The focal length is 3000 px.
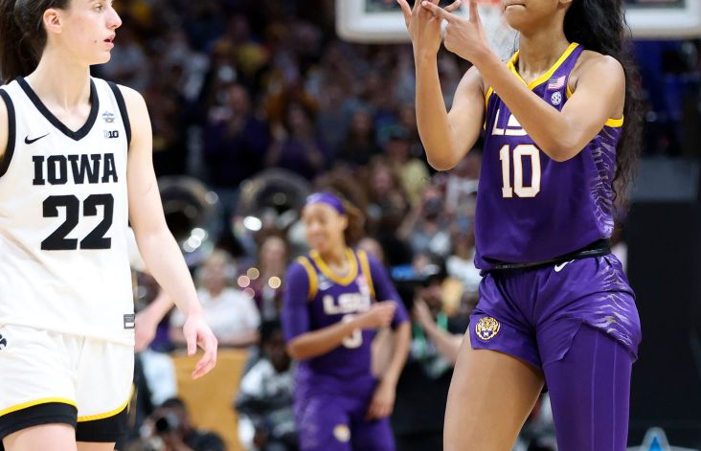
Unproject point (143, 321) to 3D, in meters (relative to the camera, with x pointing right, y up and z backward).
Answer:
(-1.00, -0.46, -14.48)

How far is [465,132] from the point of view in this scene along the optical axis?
970 centimetres

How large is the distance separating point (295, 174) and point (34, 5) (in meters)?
20.1

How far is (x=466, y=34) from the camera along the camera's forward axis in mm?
8968

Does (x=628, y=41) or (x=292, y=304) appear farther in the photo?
(x=292, y=304)

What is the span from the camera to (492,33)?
18.0m

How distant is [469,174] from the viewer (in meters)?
27.5

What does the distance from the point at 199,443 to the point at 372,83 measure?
44.8 feet

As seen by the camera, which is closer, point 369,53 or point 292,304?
point 292,304

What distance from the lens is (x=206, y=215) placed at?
28.3m

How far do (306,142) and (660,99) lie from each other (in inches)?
446

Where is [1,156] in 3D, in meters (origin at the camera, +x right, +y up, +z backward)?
(-1.08, 0.21, -9.24)

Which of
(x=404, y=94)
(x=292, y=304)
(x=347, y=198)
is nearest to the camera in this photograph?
(x=292, y=304)

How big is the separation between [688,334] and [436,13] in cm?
859

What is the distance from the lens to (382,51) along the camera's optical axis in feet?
112

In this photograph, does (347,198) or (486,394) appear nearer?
(486,394)

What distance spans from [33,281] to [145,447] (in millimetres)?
9568

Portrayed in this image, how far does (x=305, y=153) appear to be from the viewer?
30104 mm

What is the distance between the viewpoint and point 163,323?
2443 centimetres

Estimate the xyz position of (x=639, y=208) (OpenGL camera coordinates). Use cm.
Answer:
(170, 10, -1767)

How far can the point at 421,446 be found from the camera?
18.8 metres

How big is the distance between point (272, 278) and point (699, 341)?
23.2 ft

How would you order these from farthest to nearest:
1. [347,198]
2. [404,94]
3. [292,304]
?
[404,94], [347,198], [292,304]
